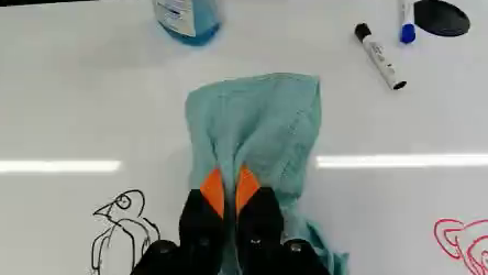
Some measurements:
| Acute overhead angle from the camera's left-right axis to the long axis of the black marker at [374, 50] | 75 degrees |
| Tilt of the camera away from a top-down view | 28 degrees |
